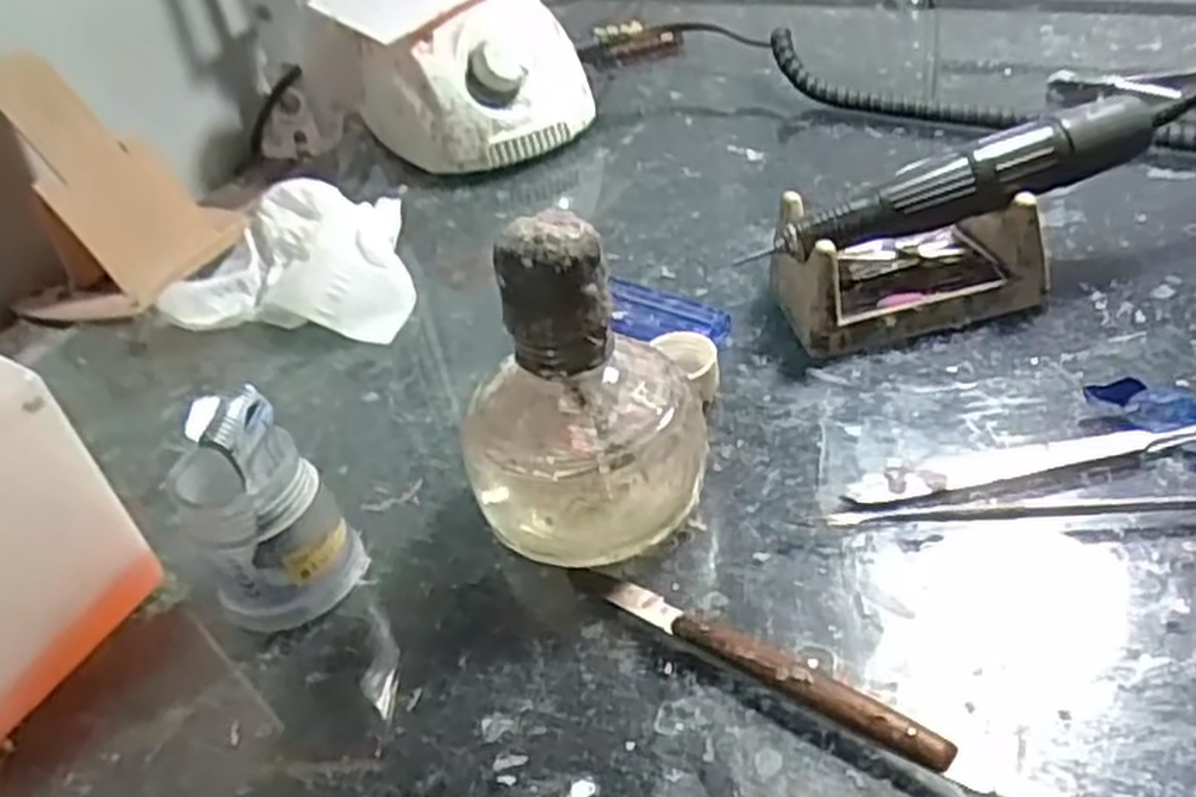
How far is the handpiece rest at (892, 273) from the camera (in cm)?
38.5
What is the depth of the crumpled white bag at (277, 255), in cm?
44.3
